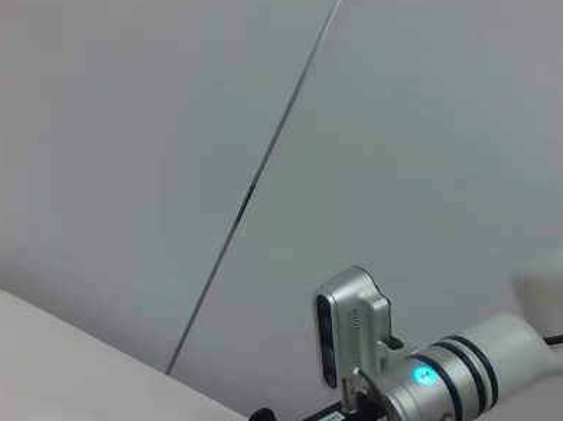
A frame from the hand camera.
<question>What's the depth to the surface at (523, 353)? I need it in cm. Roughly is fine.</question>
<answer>58</answer>
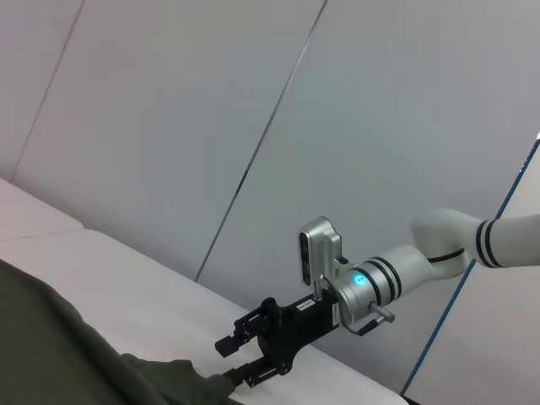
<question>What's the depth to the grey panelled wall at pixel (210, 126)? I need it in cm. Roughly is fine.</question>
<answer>84</answer>
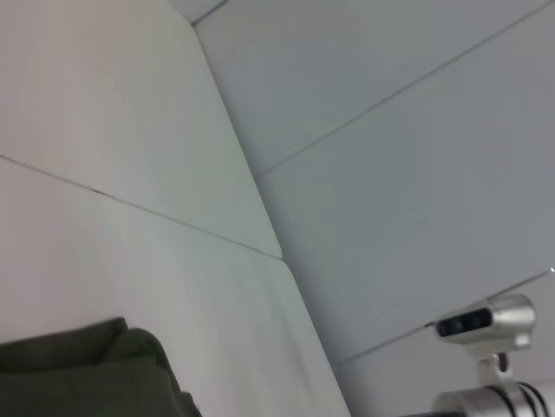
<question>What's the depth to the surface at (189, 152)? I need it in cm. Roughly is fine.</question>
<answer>77</answer>
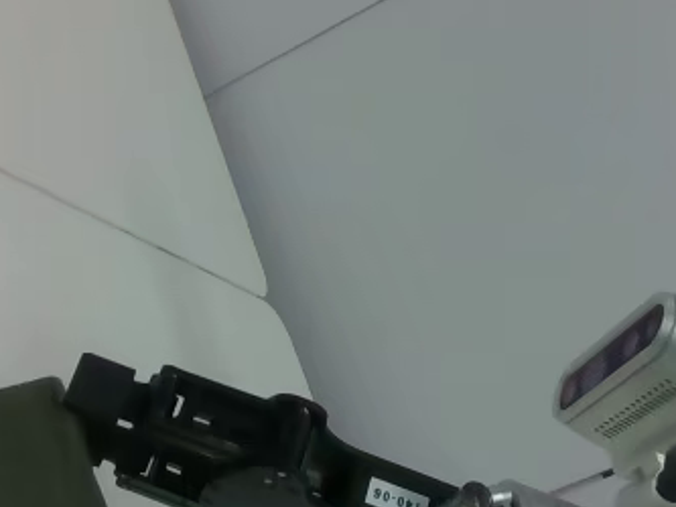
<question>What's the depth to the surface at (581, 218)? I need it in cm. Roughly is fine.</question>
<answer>83</answer>
